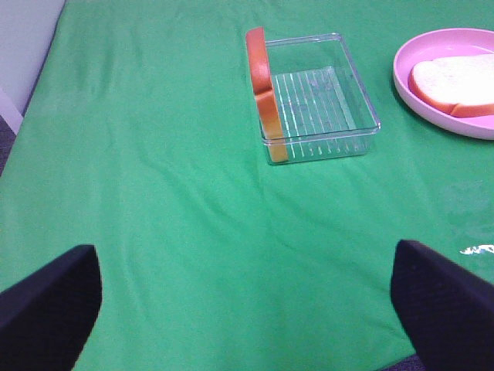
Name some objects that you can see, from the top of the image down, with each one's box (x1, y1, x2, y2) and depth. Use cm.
- pink plate: [394, 28, 494, 140]; 55.8 cm
- clear plastic tray: [261, 33, 381, 165]; 51.2 cm
- bread slice: [408, 53, 494, 117]; 48.1 cm

